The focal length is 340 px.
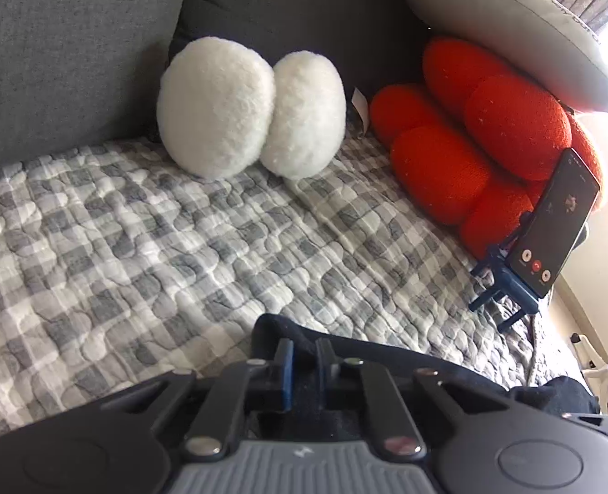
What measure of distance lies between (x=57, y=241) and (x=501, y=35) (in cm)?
47.0

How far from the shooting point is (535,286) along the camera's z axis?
30.4cm

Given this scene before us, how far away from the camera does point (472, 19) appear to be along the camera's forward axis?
30.6 centimetres

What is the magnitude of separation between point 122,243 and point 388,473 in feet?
0.65

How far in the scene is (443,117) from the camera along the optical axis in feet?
1.28

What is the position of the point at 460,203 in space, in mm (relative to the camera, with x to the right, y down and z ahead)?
(178, -52, 357)

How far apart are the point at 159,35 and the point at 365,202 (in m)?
0.23

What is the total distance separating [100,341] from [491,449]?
0.576 ft

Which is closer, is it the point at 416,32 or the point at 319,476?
the point at 319,476

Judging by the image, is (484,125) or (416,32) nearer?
(484,125)

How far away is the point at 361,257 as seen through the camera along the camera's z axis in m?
0.29

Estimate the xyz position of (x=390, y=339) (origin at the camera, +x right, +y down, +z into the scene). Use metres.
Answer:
(0.066, 0.070, 0.248)

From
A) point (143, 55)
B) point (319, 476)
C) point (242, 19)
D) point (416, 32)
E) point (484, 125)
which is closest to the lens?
point (319, 476)

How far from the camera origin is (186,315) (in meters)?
0.19

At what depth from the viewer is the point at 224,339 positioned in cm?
19.0

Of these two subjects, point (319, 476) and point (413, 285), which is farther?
point (413, 285)

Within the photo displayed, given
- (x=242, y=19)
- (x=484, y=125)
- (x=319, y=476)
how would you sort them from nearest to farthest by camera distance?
1. (x=319, y=476)
2. (x=242, y=19)
3. (x=484, y=125)

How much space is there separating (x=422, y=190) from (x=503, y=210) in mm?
103

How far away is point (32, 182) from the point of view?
17.8cm

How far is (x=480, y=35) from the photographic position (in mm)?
320

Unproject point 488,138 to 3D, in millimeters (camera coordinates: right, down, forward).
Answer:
(211, -127, 335)

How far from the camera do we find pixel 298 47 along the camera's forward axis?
33.5cm

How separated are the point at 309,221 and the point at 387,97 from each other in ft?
0.83
